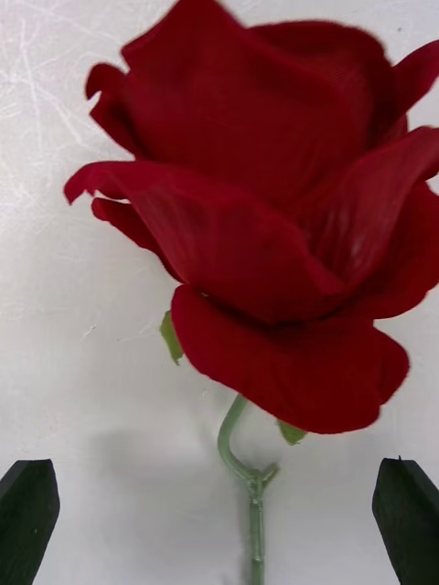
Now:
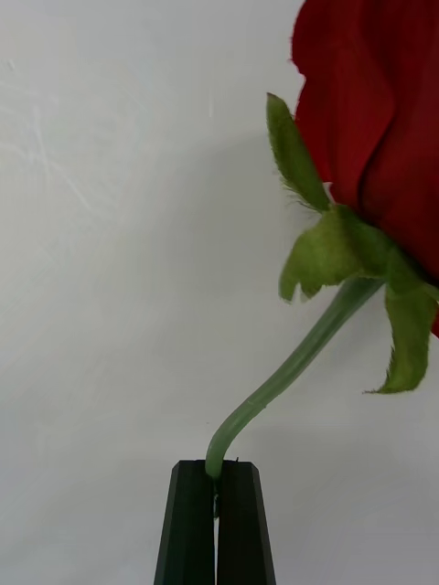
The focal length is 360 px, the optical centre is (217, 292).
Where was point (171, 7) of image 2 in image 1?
out of view
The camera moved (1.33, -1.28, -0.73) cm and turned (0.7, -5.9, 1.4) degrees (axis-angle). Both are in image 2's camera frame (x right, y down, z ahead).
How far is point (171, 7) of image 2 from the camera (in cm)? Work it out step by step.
Match in image 1: out of view, so can't triangulate
Depth by eye ≈ 11.1 cm
